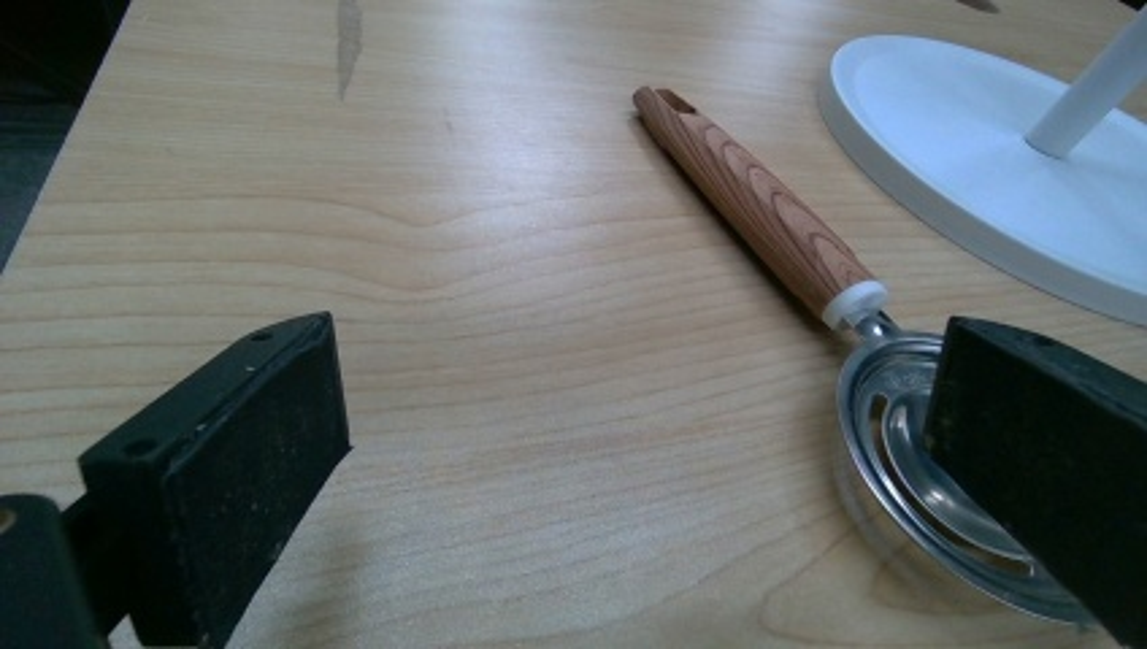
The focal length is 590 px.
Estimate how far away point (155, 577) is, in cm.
5.5
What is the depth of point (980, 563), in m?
0.118
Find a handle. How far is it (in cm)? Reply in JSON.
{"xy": [802, 250], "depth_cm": 16.9}
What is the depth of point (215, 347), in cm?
12.7
